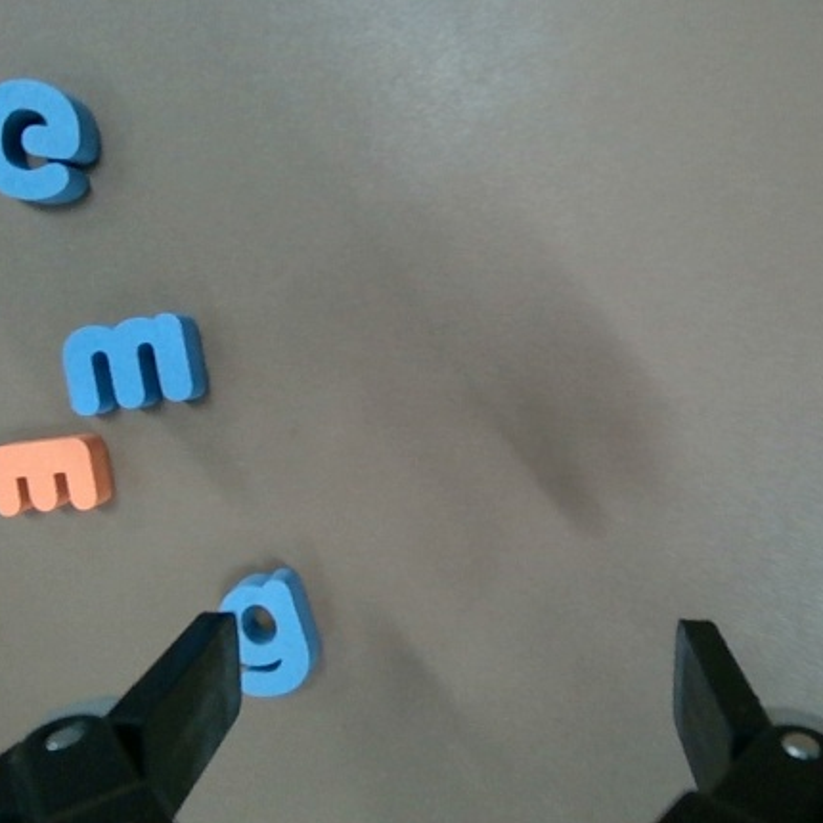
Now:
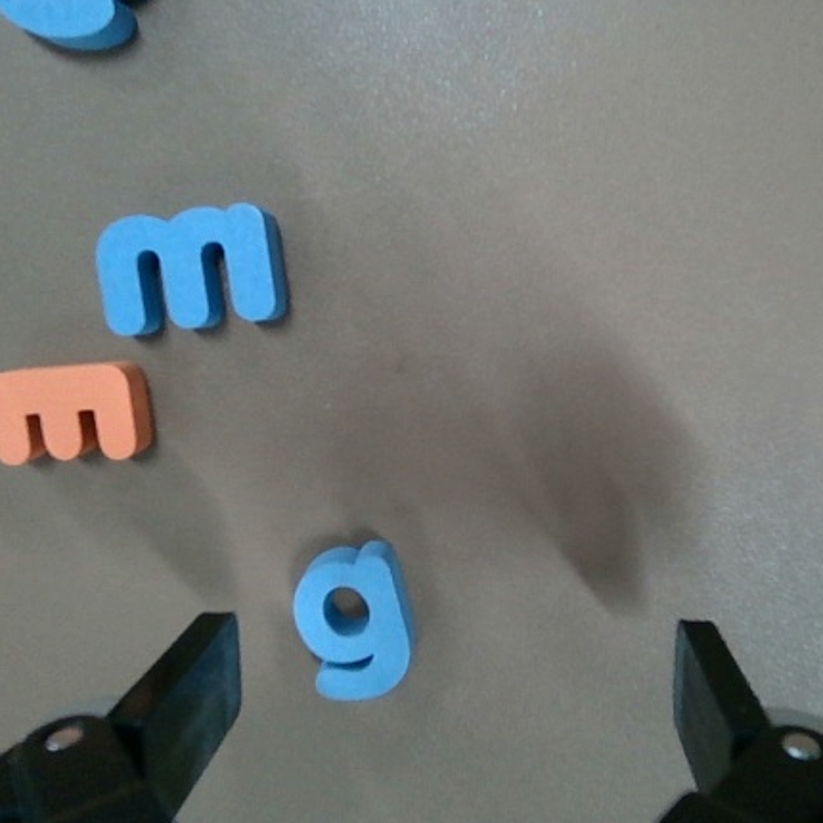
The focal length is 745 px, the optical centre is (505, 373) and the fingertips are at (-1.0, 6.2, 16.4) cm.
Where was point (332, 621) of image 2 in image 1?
[249, 632]
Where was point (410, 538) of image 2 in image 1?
[309, 565]
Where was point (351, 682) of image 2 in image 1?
[265, 681]
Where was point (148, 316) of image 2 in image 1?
[102, 400]
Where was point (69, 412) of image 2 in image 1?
[48, 474]
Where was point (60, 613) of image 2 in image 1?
[49, 631]
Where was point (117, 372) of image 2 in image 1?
[81, 443]
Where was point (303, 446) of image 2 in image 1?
[224, 495]
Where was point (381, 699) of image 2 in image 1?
[289, 695]
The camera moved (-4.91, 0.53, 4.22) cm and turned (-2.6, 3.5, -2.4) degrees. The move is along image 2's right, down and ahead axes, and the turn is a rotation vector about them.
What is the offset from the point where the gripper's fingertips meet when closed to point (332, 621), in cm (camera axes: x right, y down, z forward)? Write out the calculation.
Match in image 1: (249, 632)
Lens distortion: small
Corrected for the turn = (249, 632) rotated by (2.6, -3.5, 2.4) degrees = (191, 588)
Shift in x = 191 - 332 = -141 px
Pixels from centre = 191 - 505 = -314 px
Depth = (focal length · move right - pixels from centre · move ahead) / shift = (745 · (-4.91) - (-314) · 4.22) / (-141) = (-3657.95 - (-1325.08)) / (-141) = -2332.87 / (-141) = 16.5 cm
Right of the camera = (x - centre x) · depth / focal length = (332 - 505) · 16.5 / 745 = -3.8 cm
Down from the camera = (y - centre y) · depth / focal length = (621 - 373) · 16.5 / 745 = 5.5 cm
From the fingertips = (right, down, depth) - fingertips = (-3.8, 5.5, 16.5) - (-1.0, 6.2, 16.4) = (-2.8, -0.7, 0.1) cm
Between the fingers? maybe
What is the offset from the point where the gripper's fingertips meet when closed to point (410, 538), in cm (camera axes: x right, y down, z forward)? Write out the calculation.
Match in image 1: (309, 565)
Lens distortion: small
Corrected for the turn = (309, 565) rotated by (2.6, -3.5, 2.4) degrees = (255, 523)
Shift in x = 255 - 410 = -155 px
Pixels from centre = 255 - 505 = -250 px
Depth = (focal length · move right - pixels from centre · move ahead) / shift = (745 · (-4.91) - (-250) · 4.22) / (-155) = (-3657.95 - (-1055)) / (-155) = -2602.95 / (-155) = 16.8 cm
Right of the camera = (x - centre x) · depth / focal length = (410 - 505) · 16.8 / 745 = -2.1 cm
Down from the camera = (y - centre y) · depth / focal length = (538 - 373) · 16.8 / 745 = 3.7 cm
From the fingertips = (right, down, depth) - fingertips = (-2.1, 3.7, 16.8) - (-1.0, 6.2, 16.4) = (-1.1, -2.5, 0.4) cm
Between the fingers? no
